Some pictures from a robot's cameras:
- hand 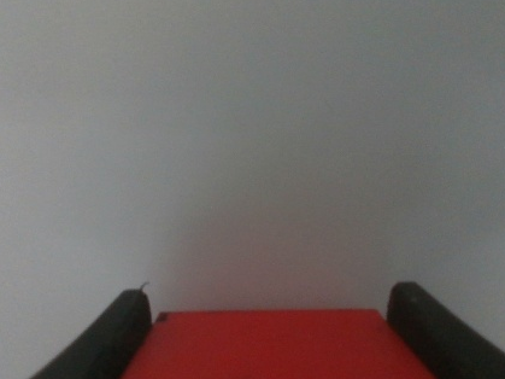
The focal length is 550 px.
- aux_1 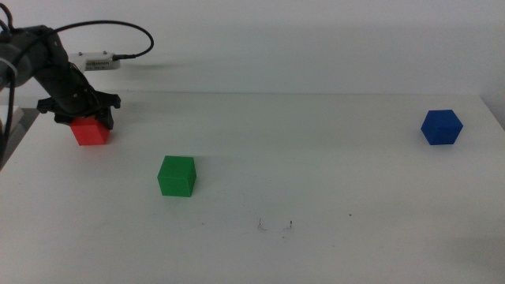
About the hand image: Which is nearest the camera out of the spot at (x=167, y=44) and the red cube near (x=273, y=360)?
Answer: the red cube near (x=273, y=360)
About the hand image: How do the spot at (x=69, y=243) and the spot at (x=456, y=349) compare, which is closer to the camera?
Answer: the spot at (x=456, y=349)
